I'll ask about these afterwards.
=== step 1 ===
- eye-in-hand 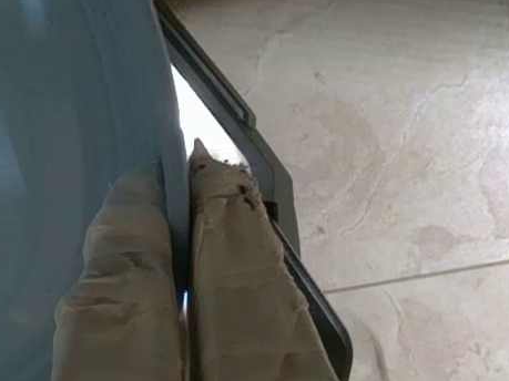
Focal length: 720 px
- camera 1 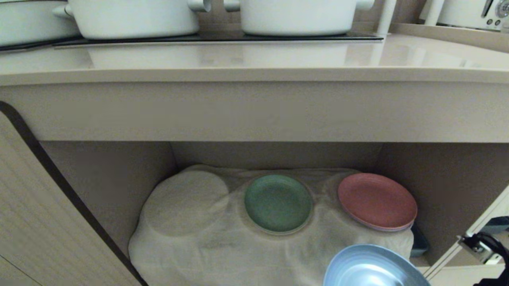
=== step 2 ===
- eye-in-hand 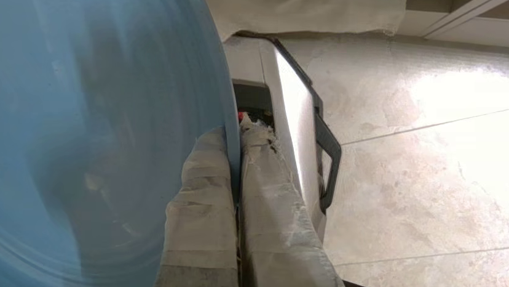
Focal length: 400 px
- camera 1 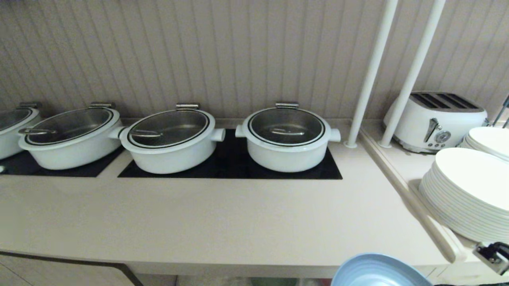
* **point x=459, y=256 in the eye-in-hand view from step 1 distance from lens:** 65.2 cm
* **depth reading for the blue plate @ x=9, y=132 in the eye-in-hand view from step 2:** 17.3 cm
